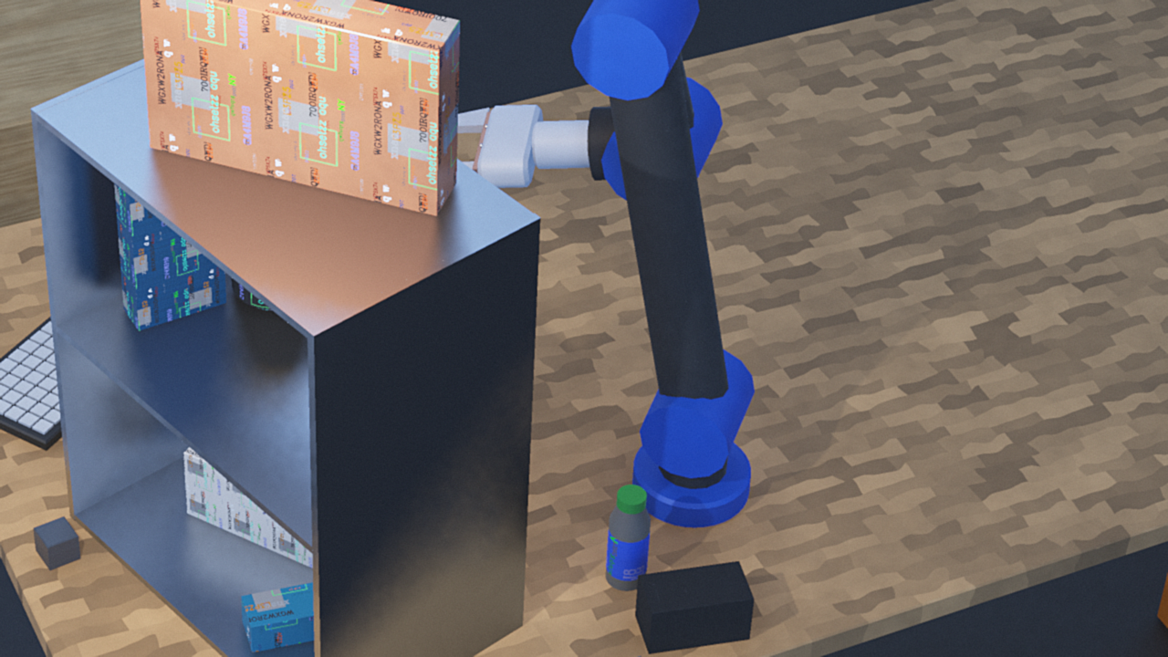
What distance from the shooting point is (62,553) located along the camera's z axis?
2.981 m

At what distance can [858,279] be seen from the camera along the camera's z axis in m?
3.410

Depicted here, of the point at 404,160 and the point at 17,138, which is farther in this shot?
the point at 17,138

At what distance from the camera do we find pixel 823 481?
10.308 ft

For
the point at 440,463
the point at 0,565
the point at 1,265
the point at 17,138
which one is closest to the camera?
the point at 440,463

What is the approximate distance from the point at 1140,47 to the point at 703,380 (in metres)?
1.105

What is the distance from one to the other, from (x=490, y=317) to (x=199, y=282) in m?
0.376

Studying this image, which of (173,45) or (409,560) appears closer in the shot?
(173,45)

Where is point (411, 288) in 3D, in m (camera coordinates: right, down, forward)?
(-0.150, -0.035, 2.541)

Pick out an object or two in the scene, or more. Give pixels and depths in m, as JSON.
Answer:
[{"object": "box", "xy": [309, 93], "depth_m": 2.573}]

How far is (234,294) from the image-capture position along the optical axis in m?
2.922

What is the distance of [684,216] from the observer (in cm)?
286.7

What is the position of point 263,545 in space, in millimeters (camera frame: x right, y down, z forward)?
(-332, 224, 3013)

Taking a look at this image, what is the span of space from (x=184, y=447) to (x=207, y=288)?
0.927ft

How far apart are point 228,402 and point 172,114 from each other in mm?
310

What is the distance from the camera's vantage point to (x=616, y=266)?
340.9 centimetres

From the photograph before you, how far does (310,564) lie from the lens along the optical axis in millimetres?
2991

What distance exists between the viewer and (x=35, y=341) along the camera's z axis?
3.238 m
